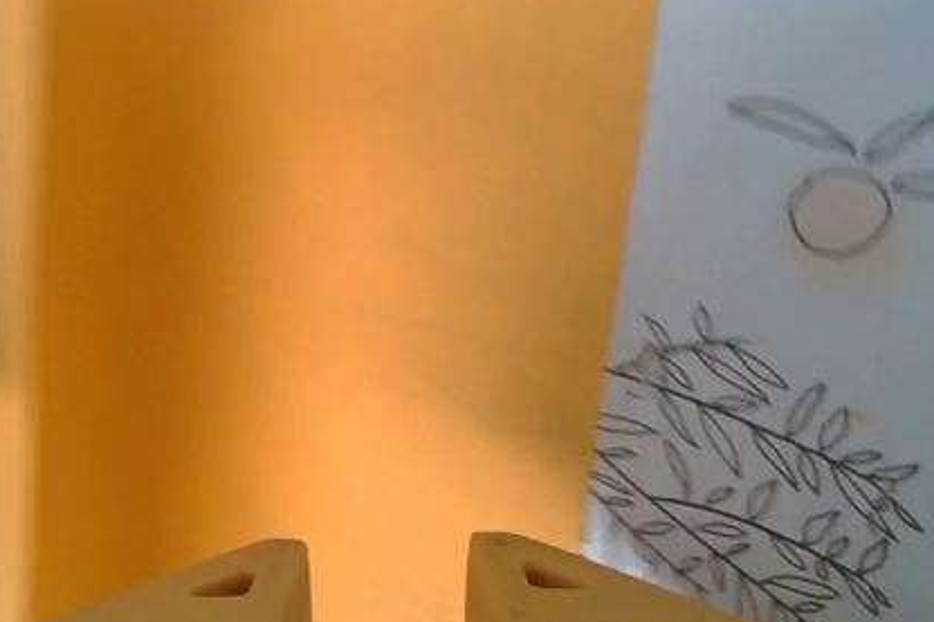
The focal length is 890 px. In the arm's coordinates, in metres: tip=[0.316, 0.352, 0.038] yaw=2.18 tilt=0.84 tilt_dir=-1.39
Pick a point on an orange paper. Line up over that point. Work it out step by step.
Orange paper: at (288, 102)
Spot straight below the gripper: (519, 515)
Offset right in the image ≈ -0.041 m
Offset up in the image ≈ 0.052 m
Image right, in the arm's axes = (cos(yaw), sin(yaw)) = (cos(2.18), sin(2.18)) = (-0.572, 0.820)
Image up, in the arm's axes = (-sin(yaw), cos(yaw)) = (-0.820, -0.572)
Move = offset right * image right + offset up * image up = -0.041 * (-0.572, 0.820) + 0.052 * (-0.820, -0.572) = (-0.019, -0.063) m
Target = tip + move = (0.316, 0.352) + (-0.019, -0.063) = (0.297, 0.289) m
Length of the move = sqrt((-0.019)^2 + (-0.063)^2) = 0.066 m
Lined up to begin with (within 0.02 m)? 0.066 >= 0.02, so no
